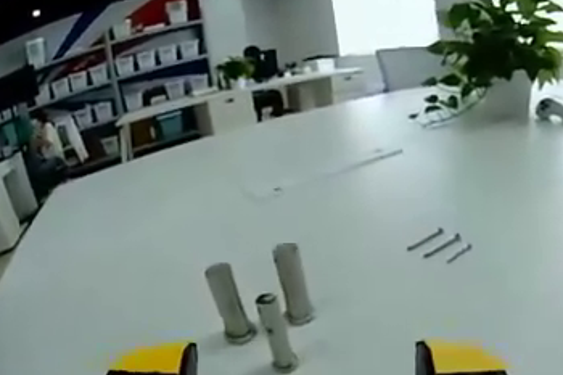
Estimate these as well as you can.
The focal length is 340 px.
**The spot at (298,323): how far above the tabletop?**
Around 0.0 centimeters.

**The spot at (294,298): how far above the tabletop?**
Around 2.5 centimeters.

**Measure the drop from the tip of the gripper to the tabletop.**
Around 9.3 centimeters.

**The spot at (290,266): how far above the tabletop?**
Around 5.4 centimeters.

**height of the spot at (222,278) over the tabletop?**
Around 6.0 centimeters.

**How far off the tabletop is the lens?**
Around 19.2 centimeters.

